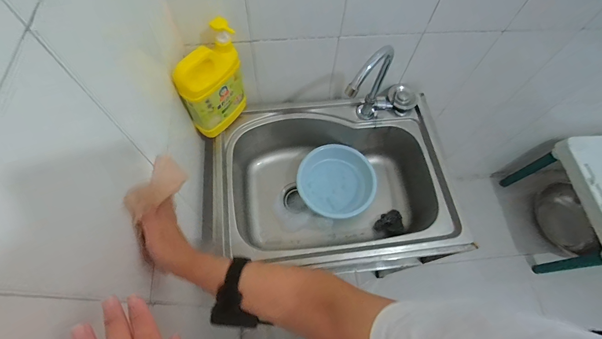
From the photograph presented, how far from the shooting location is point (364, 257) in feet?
2.14

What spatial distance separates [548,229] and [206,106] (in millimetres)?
1786

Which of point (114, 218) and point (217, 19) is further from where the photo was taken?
point (217, 19)

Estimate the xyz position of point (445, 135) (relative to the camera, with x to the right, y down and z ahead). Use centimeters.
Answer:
(75.8, -17.7, 154.9)

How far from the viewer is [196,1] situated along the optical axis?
57.5 cm

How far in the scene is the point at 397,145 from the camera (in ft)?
2.81

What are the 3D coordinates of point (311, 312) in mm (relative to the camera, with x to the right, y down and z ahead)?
(13, 173, 357)

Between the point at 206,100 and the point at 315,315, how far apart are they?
480 millimetres

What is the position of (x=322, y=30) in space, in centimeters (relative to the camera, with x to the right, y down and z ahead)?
(4.9, -31.2, 66.2)

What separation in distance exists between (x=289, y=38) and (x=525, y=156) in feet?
4.25

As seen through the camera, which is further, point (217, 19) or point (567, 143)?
point (567, 143)

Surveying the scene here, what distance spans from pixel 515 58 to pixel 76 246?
1266mm

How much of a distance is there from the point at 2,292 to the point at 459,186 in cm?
173.1

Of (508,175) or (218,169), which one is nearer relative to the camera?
(218,169)

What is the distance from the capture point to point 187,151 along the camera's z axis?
2.462 feet

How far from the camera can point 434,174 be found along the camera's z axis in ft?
2.47

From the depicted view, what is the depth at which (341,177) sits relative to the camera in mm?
882

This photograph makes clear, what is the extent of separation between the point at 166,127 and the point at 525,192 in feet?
5.56

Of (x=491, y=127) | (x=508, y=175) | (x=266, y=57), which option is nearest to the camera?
(x=266, y=57)

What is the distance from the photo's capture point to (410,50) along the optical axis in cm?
75.9

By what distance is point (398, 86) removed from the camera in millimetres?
802

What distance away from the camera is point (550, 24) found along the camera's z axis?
865 mm

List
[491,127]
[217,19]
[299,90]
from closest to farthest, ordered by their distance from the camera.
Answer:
1. [217,19]
2. [299,90]
3. [491,127]
